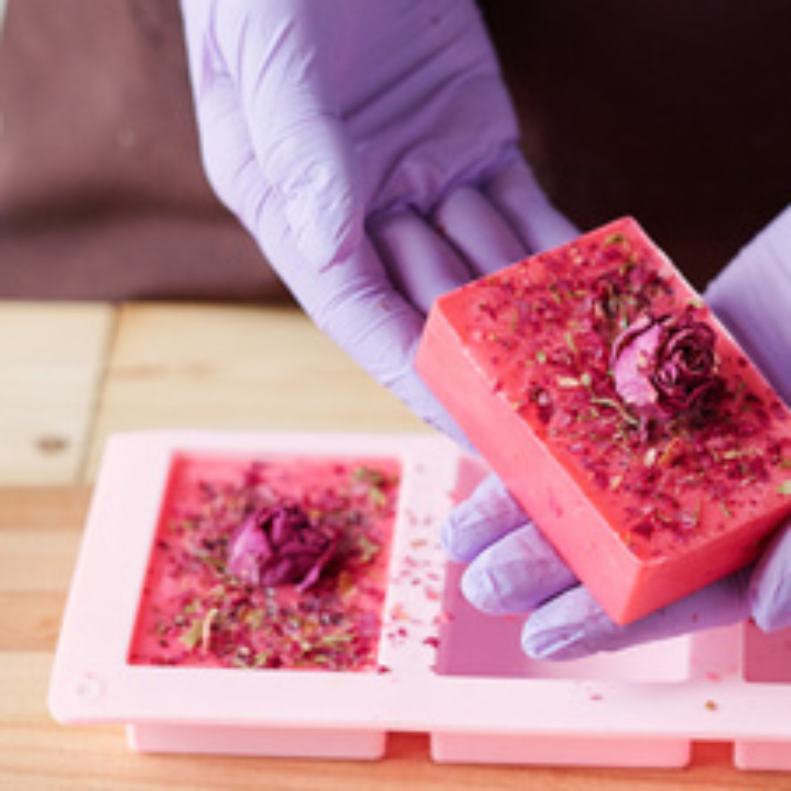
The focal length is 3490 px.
(1) Given 180 centimetres, is the pink silicone soap mold at <400, 642> nearer the camera than that? Yes or no?
Solution: Yes
(2) From where this photo was taken, how far away is pixel <306, 239>?
Solution: ~75.6 centimetres
(3) What's the spatial distance between the pink silicone soap mold at <400, 642> and the pink soap bar at <621, 418>?
Solution: ~6.7 centimetres
(4) Can you tell how far the pink soap bar at <621, 418> is from the camera?
Solution: ~70.9 centimetres
(5) What's the as-the-crow-flies distance from pixel <162, 225> to pixel <407, 257>?
Solution: ~11.8 centimetres
(6) distance camera pixel <771, 554>
Solution: ~71.7 centimetres
(7) Depth of pixel <407, 257> from the viewer?
Solution: ~77.6 centimetres
(8) i need the depth for pixel <162, 225>
Solution: ~87.1 centimetres
